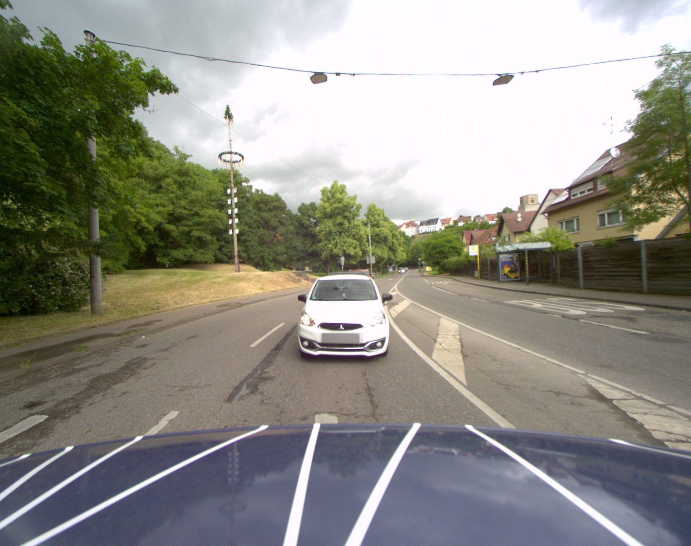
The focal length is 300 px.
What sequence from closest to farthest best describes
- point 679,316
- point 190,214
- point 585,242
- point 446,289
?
1. point 679,316
2. point 446,289
3. point 585,242
4. point 190,214

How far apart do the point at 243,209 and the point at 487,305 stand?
1668 inches

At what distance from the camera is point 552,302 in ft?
43.6

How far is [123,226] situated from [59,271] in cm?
1389

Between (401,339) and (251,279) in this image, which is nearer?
(401,339)

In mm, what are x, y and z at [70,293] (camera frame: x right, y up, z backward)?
(-9868, -734, -9646)

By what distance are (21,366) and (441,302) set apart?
47.9 ft

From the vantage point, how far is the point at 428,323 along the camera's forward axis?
941 centimetres

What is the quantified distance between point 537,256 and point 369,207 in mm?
43297

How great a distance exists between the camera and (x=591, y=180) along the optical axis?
2778cm

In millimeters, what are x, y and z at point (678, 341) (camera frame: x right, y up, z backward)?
(6877, -1435, -6897)

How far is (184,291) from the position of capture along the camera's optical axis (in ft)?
54.9

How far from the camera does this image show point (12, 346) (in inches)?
242

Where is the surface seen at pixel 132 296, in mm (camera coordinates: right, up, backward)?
(-11069, -1195, -14222)

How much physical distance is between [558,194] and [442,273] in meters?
18.4

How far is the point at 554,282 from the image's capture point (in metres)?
19.4

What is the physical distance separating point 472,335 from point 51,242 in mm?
11144

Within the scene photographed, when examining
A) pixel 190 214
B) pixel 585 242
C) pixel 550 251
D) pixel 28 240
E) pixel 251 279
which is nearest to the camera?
pixel 28 240

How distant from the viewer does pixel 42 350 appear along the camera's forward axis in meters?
6.06

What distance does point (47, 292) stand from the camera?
9346 mm

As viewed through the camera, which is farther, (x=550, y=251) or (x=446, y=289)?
(x=446, y=289)

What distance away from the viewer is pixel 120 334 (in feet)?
25.4

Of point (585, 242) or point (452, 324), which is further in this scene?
point (585, 242)
